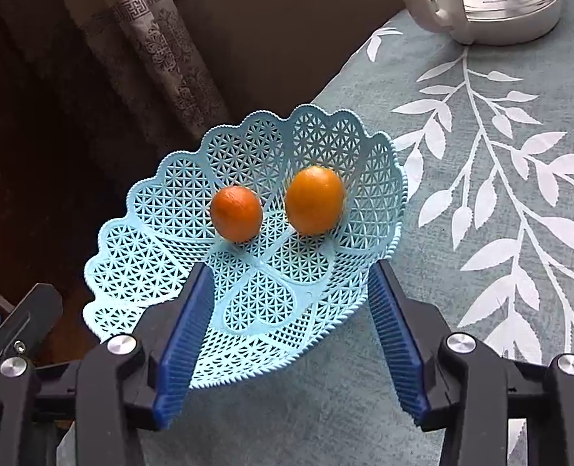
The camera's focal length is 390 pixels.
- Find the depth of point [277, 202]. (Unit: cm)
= 30
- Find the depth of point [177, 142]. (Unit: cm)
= 111
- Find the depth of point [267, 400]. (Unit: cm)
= 20
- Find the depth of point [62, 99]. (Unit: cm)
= 123
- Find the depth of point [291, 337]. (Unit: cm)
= 22
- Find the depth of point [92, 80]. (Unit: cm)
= 113
